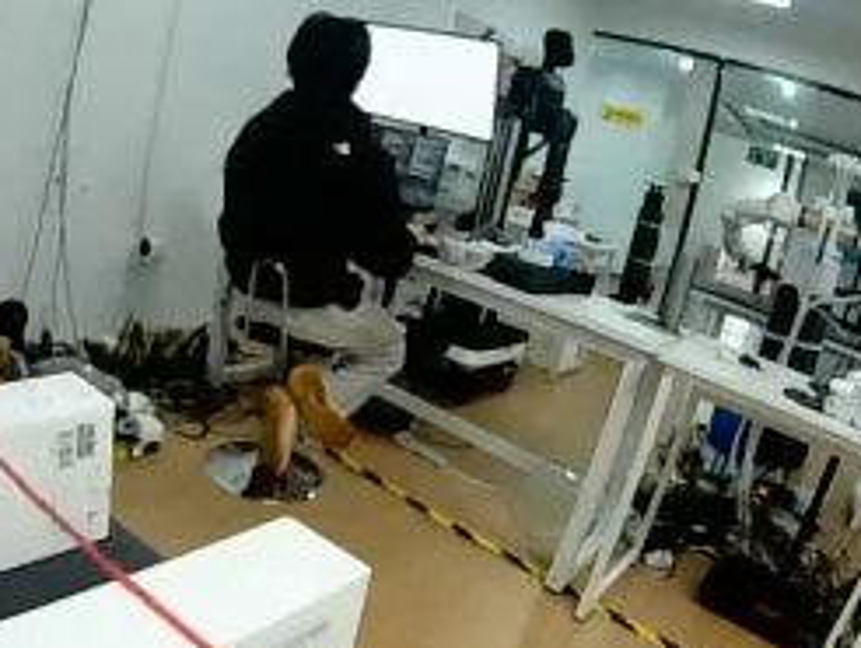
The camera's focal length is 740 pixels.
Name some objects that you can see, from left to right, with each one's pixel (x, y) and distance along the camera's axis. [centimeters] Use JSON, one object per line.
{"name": "computer monitor", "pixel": [421, 78], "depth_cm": 237.7}
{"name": "white desk", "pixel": [600, 324], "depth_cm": 180.5}

